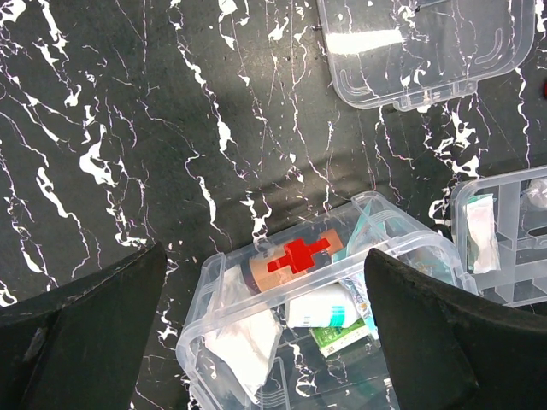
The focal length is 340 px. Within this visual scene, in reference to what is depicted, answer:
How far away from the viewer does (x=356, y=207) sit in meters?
0.319

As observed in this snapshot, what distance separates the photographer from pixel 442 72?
0.995 feet

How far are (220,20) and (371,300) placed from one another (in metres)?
0.257

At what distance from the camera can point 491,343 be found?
63 mm

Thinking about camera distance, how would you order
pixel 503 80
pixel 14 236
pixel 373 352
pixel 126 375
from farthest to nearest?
pixel 373 352 > pixel 14 236 > pixel 503 80 > pixel 126 375

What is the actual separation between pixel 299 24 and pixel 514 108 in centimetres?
22.3

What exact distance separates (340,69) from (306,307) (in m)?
0.227

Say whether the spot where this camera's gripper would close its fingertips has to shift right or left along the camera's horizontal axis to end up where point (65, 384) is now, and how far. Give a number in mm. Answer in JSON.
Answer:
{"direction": "left", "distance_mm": 45}

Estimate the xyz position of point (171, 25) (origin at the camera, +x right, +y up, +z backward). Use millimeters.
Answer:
(-81, 154, -281)

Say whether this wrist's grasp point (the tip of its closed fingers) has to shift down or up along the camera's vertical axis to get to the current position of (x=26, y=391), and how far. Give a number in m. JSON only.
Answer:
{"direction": "down", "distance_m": 0.018}

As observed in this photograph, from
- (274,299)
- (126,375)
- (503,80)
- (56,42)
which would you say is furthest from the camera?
(503,80)

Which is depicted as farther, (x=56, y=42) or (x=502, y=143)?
(x=502, y=143)

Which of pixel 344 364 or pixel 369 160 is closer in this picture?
pixel 369 160

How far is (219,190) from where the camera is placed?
13.02 inches

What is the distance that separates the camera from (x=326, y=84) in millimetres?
304

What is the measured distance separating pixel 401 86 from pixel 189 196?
22.5 centimetres

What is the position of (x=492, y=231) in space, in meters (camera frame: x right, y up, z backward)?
(0.234, -0.026, -0.344)

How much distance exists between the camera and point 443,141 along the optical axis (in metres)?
0.327

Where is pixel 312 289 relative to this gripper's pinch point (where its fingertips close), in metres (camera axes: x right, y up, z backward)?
(0.033, -0.039, -0.085)

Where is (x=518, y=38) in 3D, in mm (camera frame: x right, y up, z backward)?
(227, 152, -299)

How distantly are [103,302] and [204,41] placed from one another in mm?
257

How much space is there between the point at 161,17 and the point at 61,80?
0.104m

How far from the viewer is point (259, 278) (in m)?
0.292

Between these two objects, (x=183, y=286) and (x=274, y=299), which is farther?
(x=183, y=286)

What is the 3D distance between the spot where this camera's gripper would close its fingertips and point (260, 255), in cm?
17.4

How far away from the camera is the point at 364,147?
12.77 inches

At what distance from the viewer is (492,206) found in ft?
1.107
